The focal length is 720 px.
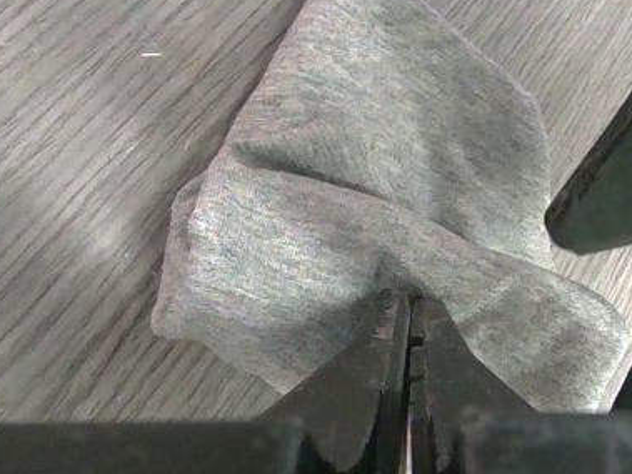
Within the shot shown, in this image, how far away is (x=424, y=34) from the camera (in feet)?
0.58

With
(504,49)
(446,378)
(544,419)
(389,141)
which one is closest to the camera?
(544,419)

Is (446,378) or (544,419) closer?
(544,419)

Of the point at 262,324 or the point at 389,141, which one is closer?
the point at 262,324

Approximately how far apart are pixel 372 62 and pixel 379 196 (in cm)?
3.3

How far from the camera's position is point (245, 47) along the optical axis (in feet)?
0.54

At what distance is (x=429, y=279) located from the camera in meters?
0.14

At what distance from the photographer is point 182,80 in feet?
0.52

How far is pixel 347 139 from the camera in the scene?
0.16 meters

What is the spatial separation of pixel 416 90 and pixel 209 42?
0.05m

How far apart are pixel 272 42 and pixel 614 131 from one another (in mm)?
79

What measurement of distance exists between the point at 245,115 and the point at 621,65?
0.430 ft

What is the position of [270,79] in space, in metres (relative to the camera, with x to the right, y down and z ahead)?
(-0.009, -0.034, 0.158)

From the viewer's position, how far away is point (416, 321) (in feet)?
0.41

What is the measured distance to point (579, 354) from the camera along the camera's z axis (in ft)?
0.48

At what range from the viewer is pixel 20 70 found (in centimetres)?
14.4

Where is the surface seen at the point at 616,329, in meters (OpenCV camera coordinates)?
(0.065, 0.020, 0.149)

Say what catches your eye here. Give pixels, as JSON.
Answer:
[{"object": "grey underwear", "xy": [379, 196]}]
